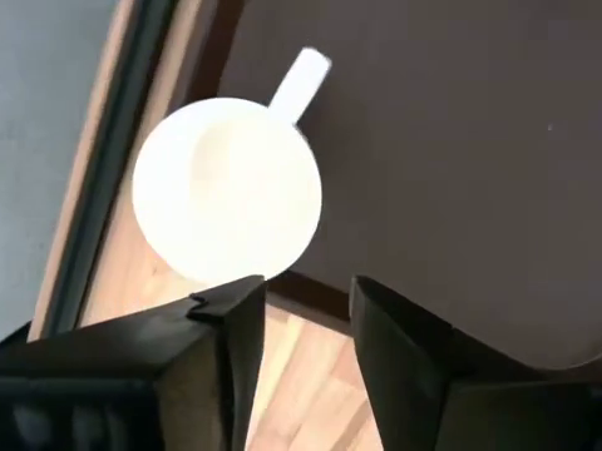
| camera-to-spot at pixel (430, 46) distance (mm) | 247 |
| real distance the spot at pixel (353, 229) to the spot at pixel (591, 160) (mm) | 150 |
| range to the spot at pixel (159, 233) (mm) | 180 |
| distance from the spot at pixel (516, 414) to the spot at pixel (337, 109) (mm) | 229 |
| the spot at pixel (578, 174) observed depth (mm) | 263 |
